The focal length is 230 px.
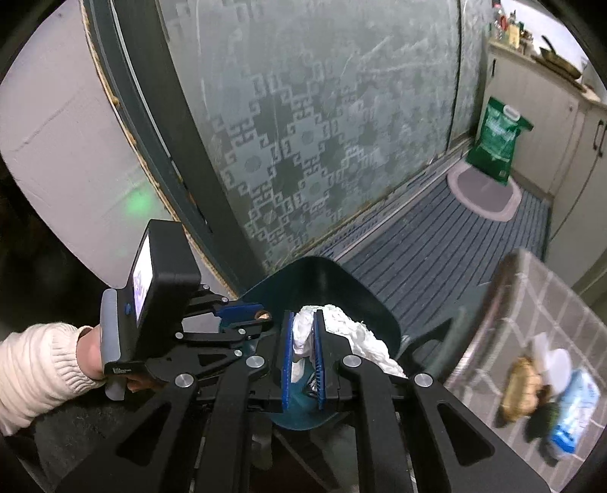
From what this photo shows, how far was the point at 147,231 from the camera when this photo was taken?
0.150m

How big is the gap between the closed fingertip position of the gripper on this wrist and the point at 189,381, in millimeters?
77

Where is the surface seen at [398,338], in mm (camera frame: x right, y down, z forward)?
(133, 114, 290)

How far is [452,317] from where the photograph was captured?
223 millimetres

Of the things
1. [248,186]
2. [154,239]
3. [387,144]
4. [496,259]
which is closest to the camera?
[154,239]

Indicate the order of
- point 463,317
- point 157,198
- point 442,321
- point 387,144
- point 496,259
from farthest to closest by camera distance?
1. point 496,259
2. point 387,144
3. point 442,321
4. point 157,198
5. point 463,317

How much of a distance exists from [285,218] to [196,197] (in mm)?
201

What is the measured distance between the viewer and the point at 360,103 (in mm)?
382

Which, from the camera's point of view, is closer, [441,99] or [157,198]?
[157,198]

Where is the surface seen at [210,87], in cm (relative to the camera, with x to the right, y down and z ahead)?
(-11.5, -21.1, 21.9)

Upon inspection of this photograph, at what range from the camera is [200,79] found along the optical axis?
203 mm

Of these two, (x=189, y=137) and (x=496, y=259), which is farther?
(x=496, y=259)

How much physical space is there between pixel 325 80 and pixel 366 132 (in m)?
0.175

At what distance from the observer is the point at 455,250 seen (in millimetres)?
670

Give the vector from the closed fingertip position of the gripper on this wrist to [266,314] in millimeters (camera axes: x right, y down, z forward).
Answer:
(-43, 32, 135)

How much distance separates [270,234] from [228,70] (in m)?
0.317

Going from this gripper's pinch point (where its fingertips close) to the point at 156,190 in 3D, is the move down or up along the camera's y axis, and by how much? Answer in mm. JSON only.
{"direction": "up", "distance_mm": 114}

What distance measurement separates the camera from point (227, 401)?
56 mm

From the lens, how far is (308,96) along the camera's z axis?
312mm

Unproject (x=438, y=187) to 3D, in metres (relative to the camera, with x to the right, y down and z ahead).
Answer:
(0.590, -0.295, 0.858)

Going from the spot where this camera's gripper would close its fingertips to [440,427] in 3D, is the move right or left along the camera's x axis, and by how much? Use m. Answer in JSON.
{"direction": "right", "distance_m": 0.036}

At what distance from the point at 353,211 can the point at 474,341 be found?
528 millimetres

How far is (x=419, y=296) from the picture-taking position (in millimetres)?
603

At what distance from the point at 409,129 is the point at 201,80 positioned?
56.2cm

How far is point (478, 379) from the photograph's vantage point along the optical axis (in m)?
0.100

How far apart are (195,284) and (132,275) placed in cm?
7.9

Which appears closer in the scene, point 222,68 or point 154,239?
point 154,239
